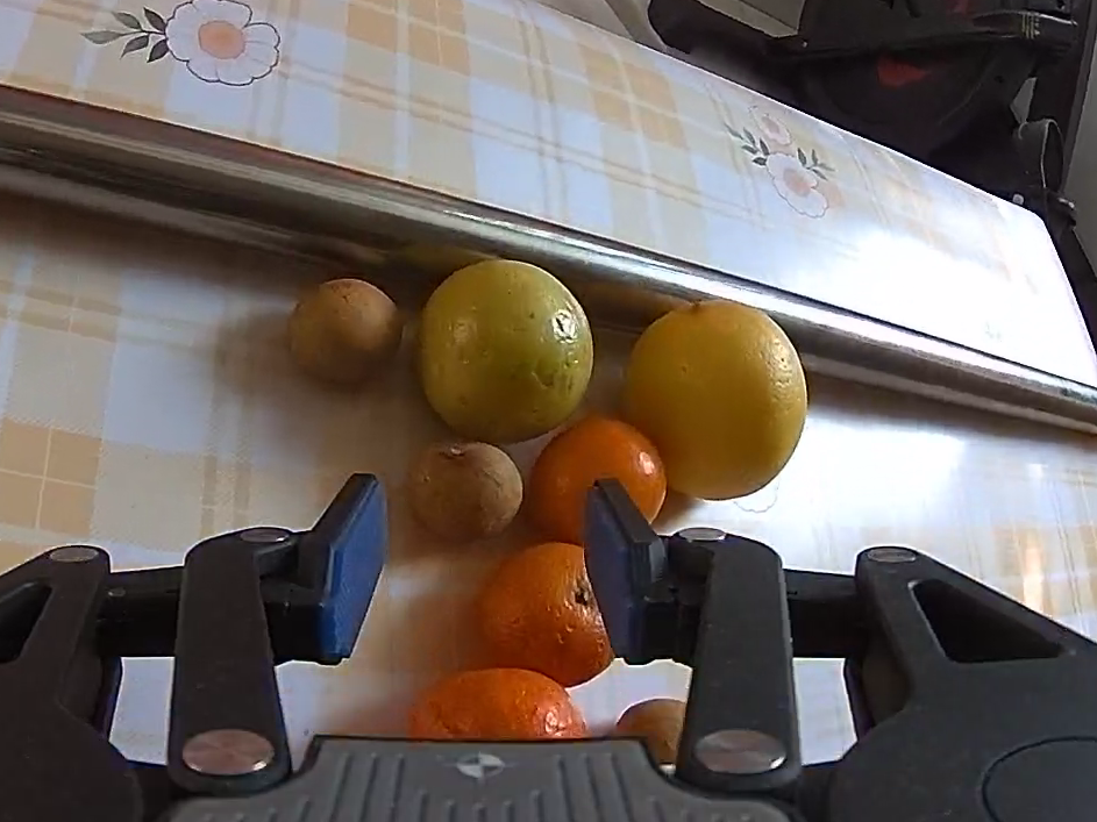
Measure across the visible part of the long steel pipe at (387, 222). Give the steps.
Real span ≈ 2.4 cm
Edge pixels: (377, 270), (397, 181)
Apparent span = √((397 - 377)² + (270 - 181)²) = 91 px
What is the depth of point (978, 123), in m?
1.018
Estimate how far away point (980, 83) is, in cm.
100.1
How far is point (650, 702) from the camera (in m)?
0.211
